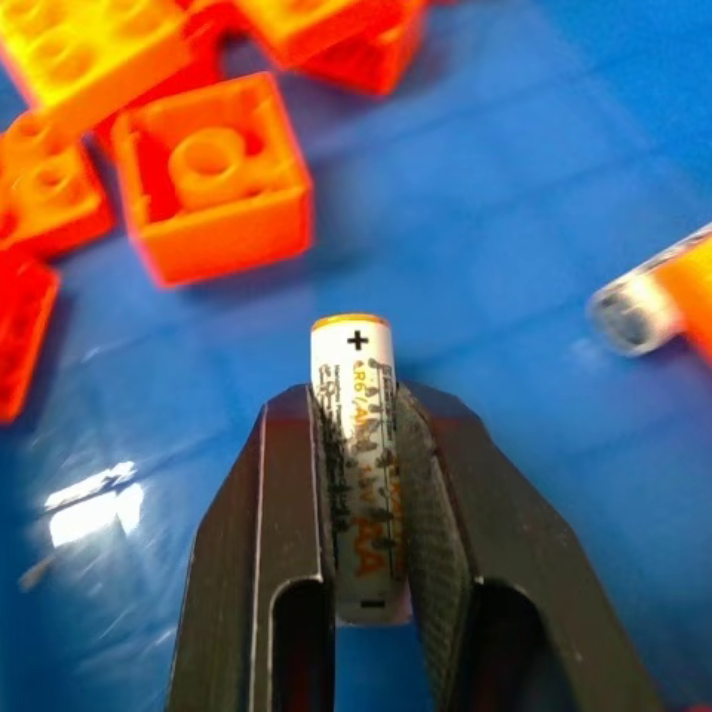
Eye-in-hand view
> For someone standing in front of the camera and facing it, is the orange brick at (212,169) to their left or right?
right
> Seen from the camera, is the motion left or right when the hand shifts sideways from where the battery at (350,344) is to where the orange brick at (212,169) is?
left
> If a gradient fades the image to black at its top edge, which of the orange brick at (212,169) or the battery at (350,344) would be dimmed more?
the orange brick
